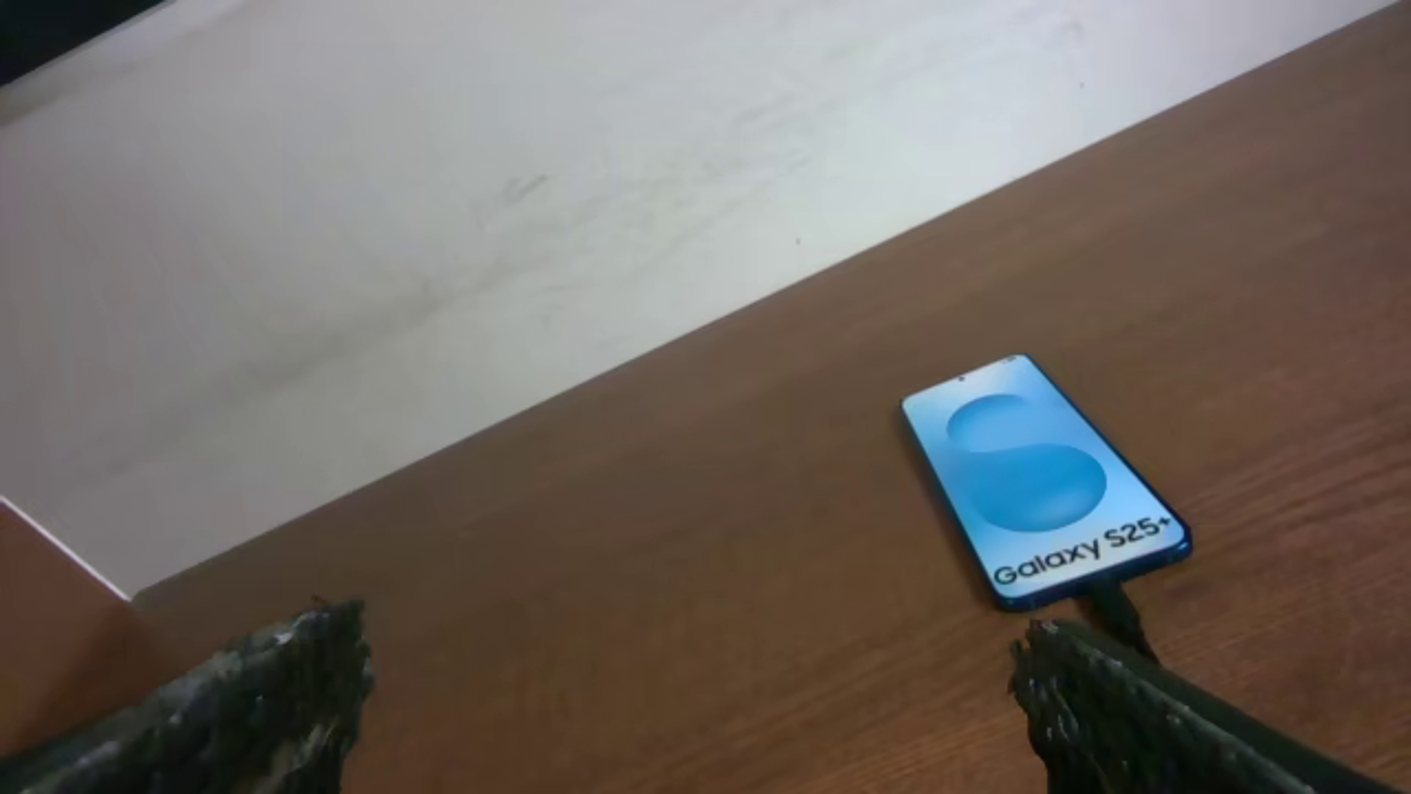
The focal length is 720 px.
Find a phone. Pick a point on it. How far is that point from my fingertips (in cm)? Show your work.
Where the fingertips would meet: pixel (700, 651), depth ≈ 9.5 cm
Phone: pixel (1065, 517), depth ≈ 29.8 cm
Forward = object depth - fingertip depth = 29.8 - 9.5 = 20.3 cm
Right of the fingertips ≈ 15.1 cm
Down from the fingertips ≈ 1.6 cm
Total distance = √(forward² + right² + down²) = √(20.3² + 15.1² + 1.6²) = 25.4 cm
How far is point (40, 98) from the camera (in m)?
0.49
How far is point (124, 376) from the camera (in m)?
0.59
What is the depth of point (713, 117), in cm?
56.3
